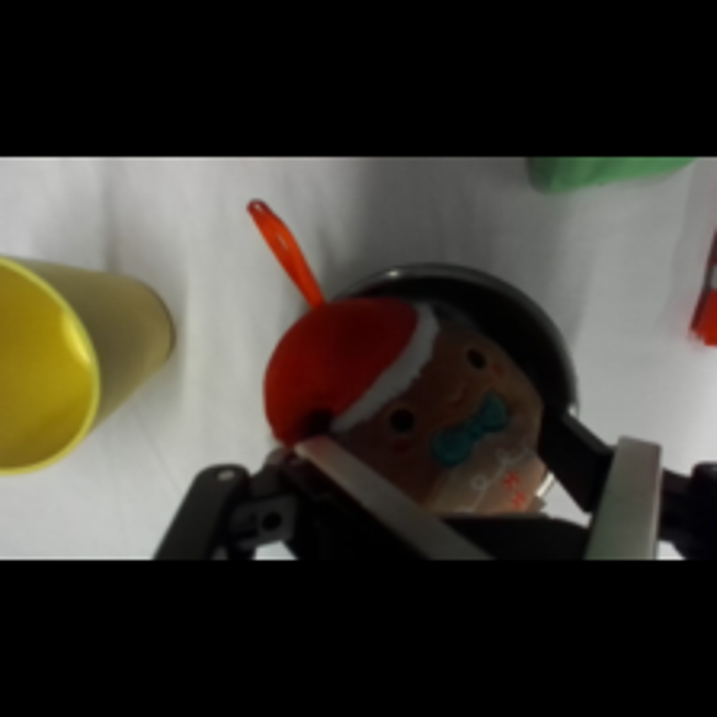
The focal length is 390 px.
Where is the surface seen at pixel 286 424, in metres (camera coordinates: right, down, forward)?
(-0.027, 0.023, 0.144)

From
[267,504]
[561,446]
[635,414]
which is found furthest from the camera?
[635,414]

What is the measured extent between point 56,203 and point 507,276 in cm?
23.4

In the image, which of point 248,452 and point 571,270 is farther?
point 248,452

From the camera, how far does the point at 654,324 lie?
0.699 ft

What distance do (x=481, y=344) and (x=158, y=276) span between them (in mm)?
167

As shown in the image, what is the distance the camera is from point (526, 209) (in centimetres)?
19.8

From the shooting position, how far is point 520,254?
203 mm

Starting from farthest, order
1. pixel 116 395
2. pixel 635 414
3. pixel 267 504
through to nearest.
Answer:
pixel 635 414, pixel 116 395, pixel 267 504

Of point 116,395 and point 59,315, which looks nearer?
point 116,395

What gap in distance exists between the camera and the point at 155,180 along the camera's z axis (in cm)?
19.2

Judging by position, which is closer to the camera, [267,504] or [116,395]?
[267,504]

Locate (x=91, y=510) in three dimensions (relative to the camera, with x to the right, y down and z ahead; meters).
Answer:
(-0.164, 0.090, 0.236)

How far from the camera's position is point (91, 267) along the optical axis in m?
0.202

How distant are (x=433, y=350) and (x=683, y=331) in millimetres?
166

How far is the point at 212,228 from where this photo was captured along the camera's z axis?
198mm

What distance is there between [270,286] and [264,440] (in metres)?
0.089

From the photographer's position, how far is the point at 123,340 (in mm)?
154

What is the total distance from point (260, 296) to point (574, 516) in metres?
0.232

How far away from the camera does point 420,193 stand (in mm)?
195

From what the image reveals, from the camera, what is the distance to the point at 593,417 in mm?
226

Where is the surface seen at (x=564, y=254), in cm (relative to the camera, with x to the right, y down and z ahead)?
(10.8, -5.7, 20.3)

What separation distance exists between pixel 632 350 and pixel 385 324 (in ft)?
0.529
